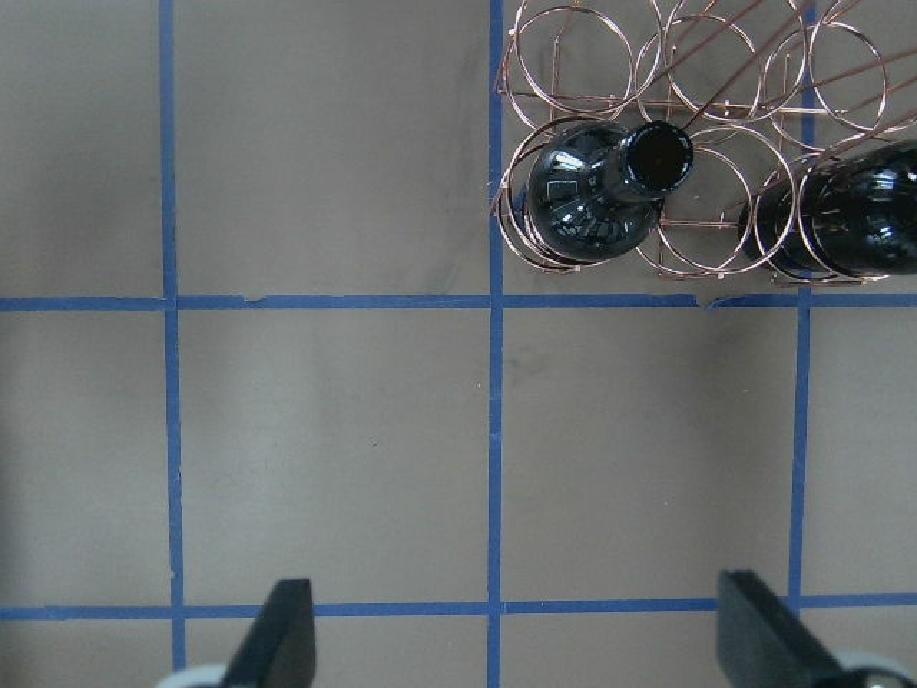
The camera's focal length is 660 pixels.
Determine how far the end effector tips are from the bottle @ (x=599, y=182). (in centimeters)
19.4
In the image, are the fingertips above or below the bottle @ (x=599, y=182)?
below
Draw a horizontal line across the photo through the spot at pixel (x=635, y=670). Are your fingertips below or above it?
above
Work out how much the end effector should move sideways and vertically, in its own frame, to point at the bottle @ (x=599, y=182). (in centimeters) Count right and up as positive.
(4.9, 11.7)
